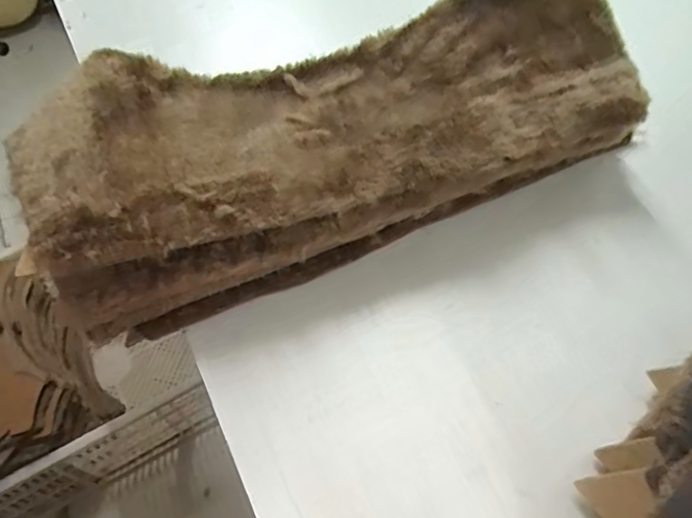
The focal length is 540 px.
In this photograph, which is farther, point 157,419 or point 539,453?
point 157,419

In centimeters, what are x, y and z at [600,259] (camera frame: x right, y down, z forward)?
(15.3, 0.0, 32.5)

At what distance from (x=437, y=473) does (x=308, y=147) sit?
180 millimetres

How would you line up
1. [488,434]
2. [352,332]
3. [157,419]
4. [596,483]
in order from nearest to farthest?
[596,483] → [488,434] → [352,332] → [157,419]

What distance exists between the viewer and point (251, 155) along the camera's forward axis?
29.1cm

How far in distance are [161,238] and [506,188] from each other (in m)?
0.207

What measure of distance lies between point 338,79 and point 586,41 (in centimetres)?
14.8

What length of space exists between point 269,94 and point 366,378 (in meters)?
0.172

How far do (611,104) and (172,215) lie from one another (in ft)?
0.816

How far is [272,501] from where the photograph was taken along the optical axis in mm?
256

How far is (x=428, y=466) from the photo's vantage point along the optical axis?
0.263m

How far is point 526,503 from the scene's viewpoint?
0.254m

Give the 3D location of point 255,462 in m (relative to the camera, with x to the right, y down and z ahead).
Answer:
(-0.044, 0.100, 0.264)

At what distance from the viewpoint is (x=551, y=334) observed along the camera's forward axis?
298mm

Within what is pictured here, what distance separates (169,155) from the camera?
0.285m

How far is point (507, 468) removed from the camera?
0.863 feet

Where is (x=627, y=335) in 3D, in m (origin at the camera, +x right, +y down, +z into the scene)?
(0.157, 0.043, 0.300)

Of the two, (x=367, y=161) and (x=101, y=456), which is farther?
(x=101, y=456)

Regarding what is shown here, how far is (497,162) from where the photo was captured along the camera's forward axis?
29.3 centimetres

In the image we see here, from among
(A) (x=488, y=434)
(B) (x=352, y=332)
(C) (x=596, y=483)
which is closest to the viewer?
(C) (x=596, y=483)

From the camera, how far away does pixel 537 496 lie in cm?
25.5

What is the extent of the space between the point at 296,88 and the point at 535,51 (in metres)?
0.143

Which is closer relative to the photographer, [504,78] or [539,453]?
[539,453]
